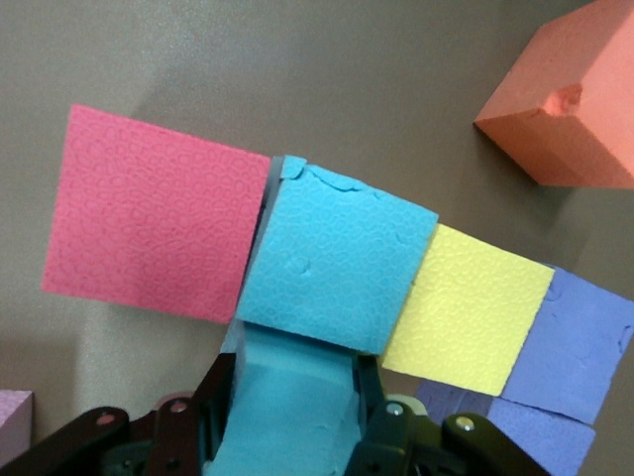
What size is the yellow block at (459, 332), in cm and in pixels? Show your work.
True size ≈ 5.7 cm
Edge pixels: (440, 381), (495, 247)
Size in pixels = sqrt((495 - 440)^2 + (381 - 247)^2) = 145 px
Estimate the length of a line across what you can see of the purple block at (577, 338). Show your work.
True size ≈ 6.0 cm
Edge pixels: (547, 410), (600, 288)
Size in pixels = sqrt((600 - 547)^2 + (410 - 288)^2) = 133 px
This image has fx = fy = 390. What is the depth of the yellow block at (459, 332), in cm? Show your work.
Depth = focal length * true size / size in pixels = 390 * 5.7 / 145 = 15.3 cm
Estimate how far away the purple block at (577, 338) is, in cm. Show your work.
Depth = focal length * true size / size in pixels = 390 * 6.0 / 133 = 17.6 cm
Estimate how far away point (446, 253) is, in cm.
14.3
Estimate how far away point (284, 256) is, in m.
0.131
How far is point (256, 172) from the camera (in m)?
0.126
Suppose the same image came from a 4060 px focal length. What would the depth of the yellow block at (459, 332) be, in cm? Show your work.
Depth = focal length * true size / size in pixels = 4060 * 5.7 / 145 = 159.6 cm
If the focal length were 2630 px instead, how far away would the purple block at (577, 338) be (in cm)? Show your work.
Depth = focal length * true size / size in pixels = 2630 * 6.0 / 133 = 118.6 cm
